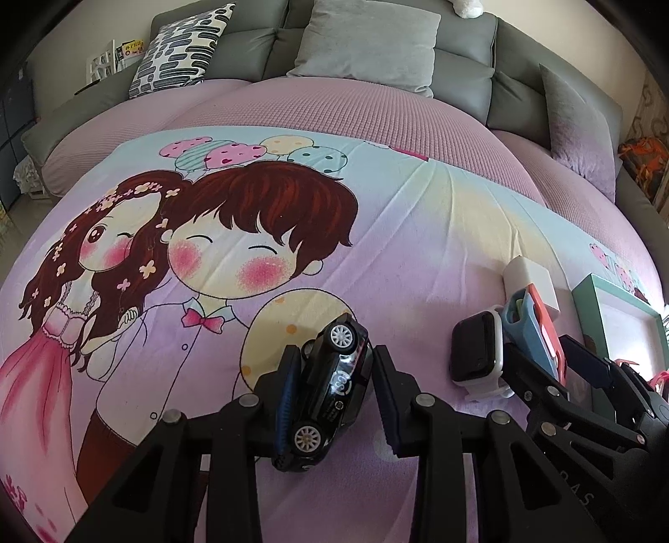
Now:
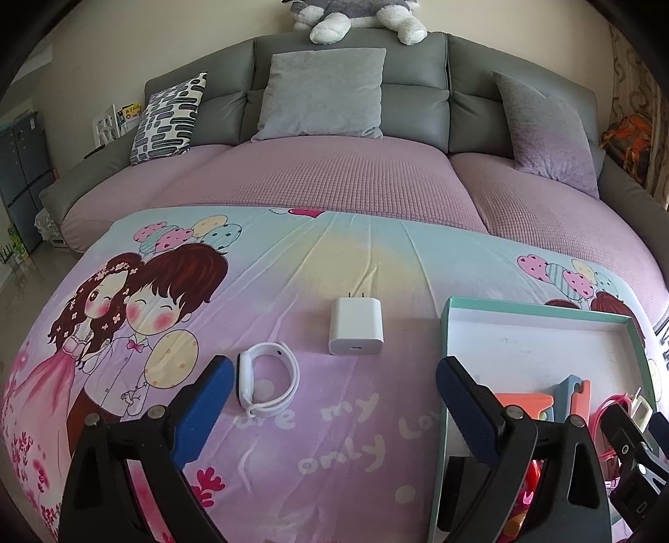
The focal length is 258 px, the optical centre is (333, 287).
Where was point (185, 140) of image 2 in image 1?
[200, 71]
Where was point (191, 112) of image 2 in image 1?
[212, 41]
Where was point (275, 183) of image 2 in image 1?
[350, 116]
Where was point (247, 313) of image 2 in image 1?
[420, 266]
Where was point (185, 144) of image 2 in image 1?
[200, 75]
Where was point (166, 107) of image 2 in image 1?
[182, 35]
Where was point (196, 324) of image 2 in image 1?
[340, 279]
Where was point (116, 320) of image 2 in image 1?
[147, 272]
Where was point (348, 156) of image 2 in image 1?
[415, 107]
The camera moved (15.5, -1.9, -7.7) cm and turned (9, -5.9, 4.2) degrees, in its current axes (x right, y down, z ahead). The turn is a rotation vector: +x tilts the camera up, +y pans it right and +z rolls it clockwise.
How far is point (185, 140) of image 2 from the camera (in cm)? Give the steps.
In image 1: (200, 71)
Lens distortion: too large to triangulate
Depth ≈ 78.2 cm
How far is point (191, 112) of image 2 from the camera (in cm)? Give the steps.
In image 1: (212, 41)
Lens distortion: too large to triangulate
Depth ≈ 74.4 cm
